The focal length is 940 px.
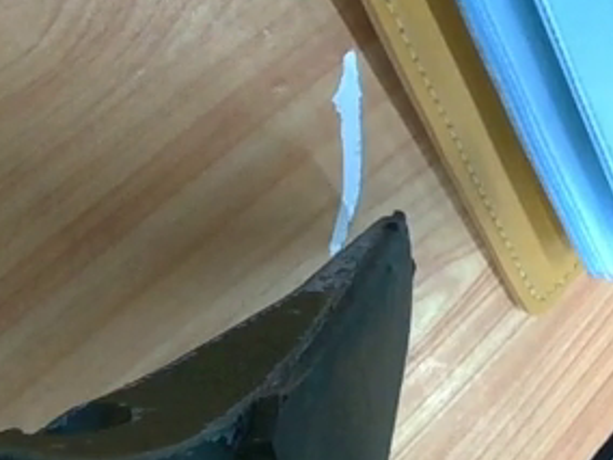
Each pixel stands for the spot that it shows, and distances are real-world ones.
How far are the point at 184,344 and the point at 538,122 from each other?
0.209 feet

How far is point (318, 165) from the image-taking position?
0.15 m

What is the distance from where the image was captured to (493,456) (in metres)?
0.20

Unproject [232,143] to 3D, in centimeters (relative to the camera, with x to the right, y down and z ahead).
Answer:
(-1.0, -1.3, 14.2)

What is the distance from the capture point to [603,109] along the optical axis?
0.485 ft

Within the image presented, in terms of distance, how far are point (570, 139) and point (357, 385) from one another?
0.07 metres

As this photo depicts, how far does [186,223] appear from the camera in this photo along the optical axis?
5.63 inches

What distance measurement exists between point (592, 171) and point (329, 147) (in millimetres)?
46

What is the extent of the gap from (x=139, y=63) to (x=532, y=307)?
0.09 meters

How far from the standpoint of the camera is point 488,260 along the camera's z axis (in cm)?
17.7

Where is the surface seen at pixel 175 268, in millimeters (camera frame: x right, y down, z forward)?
(-18, 5, 144)

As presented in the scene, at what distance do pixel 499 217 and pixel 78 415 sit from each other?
0.338 feet

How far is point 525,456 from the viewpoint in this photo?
0.20 meters

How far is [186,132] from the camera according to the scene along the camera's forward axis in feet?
0.45

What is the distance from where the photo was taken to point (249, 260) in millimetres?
150

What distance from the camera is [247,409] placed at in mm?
82

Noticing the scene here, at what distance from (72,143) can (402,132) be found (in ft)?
0.17

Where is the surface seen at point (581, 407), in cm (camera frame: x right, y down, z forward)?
(6.2, 4.1, 20.9)
